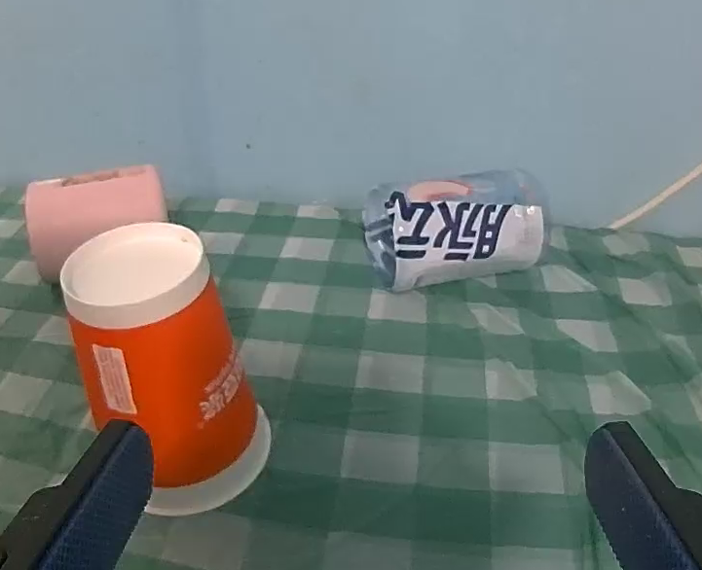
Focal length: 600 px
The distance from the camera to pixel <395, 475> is 271 mm.
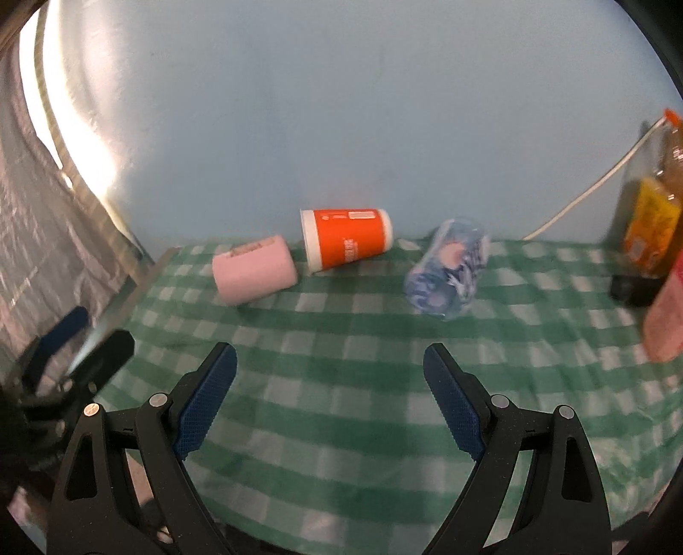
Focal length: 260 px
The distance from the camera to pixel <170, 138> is 334 mm.
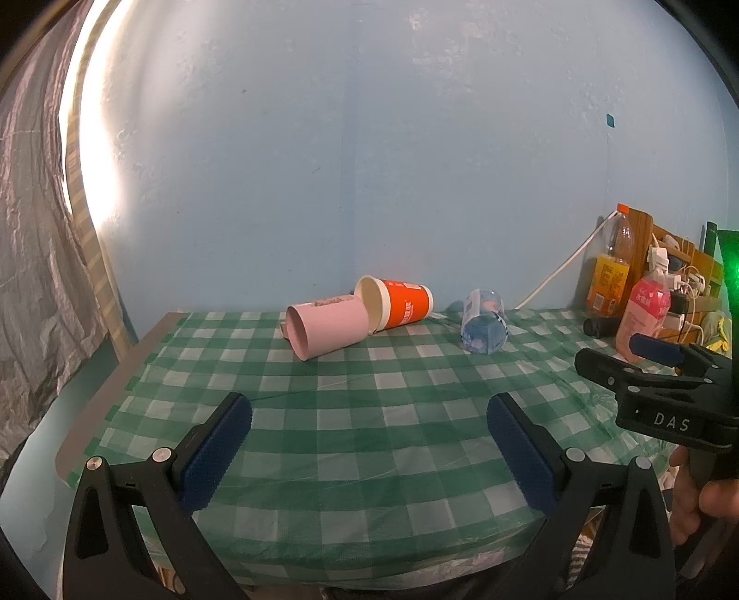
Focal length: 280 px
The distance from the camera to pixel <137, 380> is 286 mm.
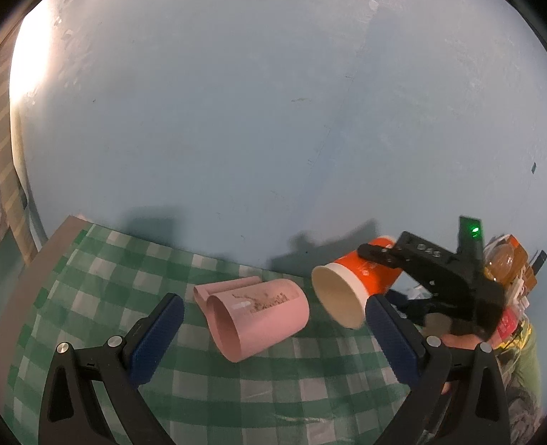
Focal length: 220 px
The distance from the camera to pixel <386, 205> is 289 mm.
